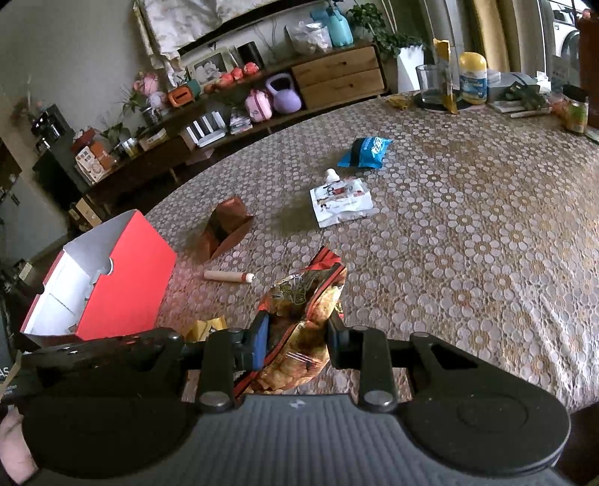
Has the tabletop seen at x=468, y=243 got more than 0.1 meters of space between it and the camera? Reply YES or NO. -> YES.
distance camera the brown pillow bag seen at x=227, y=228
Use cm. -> About 36.4 centimeters.
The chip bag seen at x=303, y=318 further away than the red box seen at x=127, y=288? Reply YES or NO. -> NO.
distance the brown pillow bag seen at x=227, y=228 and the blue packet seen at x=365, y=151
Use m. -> About 0.229 meters.
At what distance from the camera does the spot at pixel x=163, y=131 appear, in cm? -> About 173.9 centimeters.
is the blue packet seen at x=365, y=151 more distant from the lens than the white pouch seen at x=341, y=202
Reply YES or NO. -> YES.
